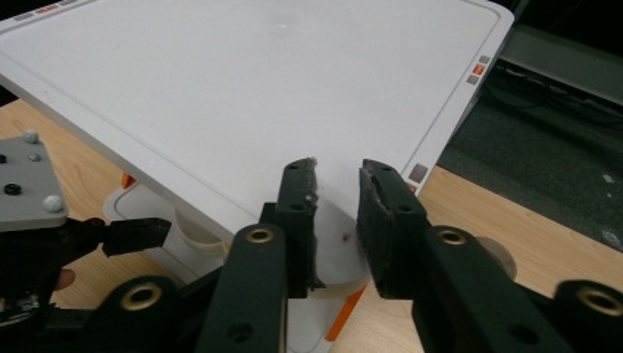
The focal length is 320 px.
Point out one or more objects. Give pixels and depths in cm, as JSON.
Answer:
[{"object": "top shelf", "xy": [257, 75], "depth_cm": 16.3}]

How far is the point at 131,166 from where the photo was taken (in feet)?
0.393

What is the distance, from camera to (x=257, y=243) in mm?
67

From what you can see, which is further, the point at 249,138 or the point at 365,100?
the point at 365,100

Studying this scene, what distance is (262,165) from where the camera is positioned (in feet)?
0.411

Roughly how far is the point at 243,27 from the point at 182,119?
0.290ft

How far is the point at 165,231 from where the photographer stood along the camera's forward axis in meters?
0.225

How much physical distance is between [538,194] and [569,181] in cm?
17.9

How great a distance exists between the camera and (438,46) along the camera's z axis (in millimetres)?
195

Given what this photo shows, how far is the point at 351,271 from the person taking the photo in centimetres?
9.3

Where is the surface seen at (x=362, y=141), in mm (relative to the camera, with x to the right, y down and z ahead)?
(22, -15, 138)

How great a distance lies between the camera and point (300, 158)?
5.11 inches

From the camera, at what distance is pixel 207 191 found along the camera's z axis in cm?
11.2

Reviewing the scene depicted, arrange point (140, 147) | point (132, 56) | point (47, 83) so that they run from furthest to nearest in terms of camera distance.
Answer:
point (132, 56) > point (47, 83) > point (140, 147)

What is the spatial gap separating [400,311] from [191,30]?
252mm

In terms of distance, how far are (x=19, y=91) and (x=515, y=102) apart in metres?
1.847

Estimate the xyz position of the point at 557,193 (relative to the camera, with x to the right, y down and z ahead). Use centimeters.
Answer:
(95.0, 6.1, 121.4)

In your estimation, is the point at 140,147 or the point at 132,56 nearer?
the point at 140,147
